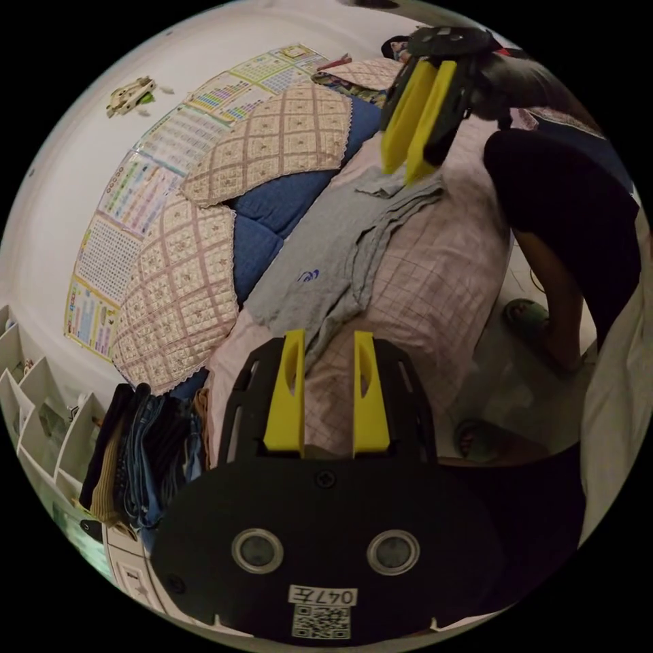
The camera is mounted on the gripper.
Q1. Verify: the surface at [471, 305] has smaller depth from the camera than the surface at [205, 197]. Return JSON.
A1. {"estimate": true}

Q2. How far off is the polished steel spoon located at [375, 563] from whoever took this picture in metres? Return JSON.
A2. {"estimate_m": null}

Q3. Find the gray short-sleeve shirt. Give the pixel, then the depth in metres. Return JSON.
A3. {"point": [326, 264], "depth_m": 0.443}

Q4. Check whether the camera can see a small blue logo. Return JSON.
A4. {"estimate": true}

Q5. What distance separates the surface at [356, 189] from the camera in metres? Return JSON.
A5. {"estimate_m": 0.535}

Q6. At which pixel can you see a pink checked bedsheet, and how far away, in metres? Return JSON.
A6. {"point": [434, 272], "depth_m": 0.264}

